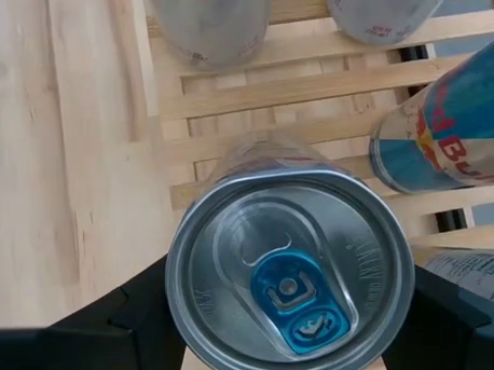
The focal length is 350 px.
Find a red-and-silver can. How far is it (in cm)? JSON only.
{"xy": [213, 28], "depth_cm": 16.9}
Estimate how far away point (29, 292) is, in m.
0.353
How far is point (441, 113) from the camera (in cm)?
13.6
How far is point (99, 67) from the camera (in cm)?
38.2
